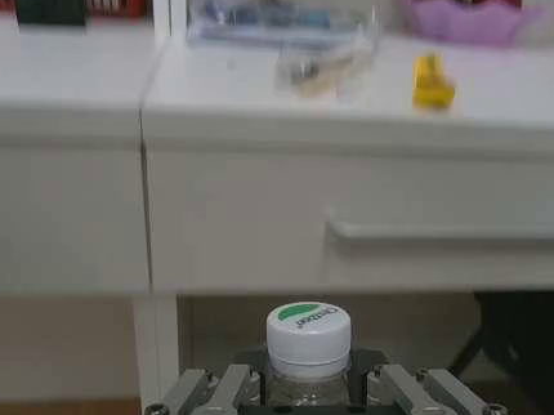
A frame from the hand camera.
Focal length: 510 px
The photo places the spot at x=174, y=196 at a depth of 36.9 cm.
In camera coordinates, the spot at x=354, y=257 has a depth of 40.3 cm.
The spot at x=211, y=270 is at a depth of 39.6 cm.
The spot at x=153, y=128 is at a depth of 34.9 cm.
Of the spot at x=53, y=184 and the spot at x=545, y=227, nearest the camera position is the spot at x=53, y=184.
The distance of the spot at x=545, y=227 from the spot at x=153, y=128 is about 32.4 cm.
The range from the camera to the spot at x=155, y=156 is 35.6 cm.
